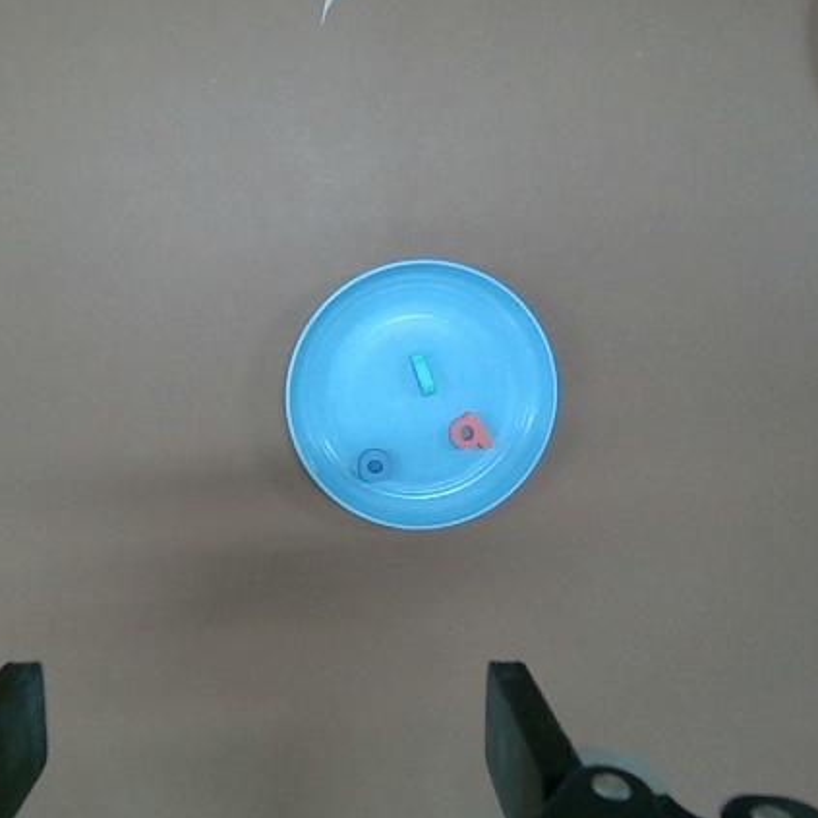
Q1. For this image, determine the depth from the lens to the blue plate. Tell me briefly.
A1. The camera is 21.9 inches from the blue plate.

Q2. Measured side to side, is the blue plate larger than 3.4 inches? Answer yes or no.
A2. Yes

